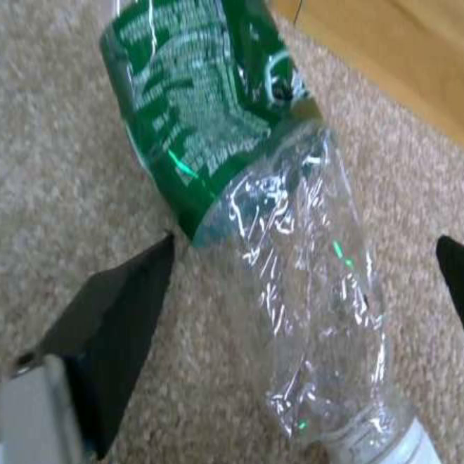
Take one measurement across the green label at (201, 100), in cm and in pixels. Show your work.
Actual size ≈ 5.7 cm
Edges: (129, 137), (289, 57)
Size in the image = √((289 - 129)² + (137 - 57)²) = 179 px
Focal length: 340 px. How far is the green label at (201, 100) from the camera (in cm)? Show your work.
Depth = focal length × actual size / size in the image = 340 × 5.7 / 179 = 10.8 cm
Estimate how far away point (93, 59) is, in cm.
15.2
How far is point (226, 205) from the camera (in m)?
0.096
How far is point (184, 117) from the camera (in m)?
0.099
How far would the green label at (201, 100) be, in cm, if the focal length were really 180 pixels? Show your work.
Depth = focal length × actual size / size in the image = 180 × 5.7 / 179 = 5.7 cm
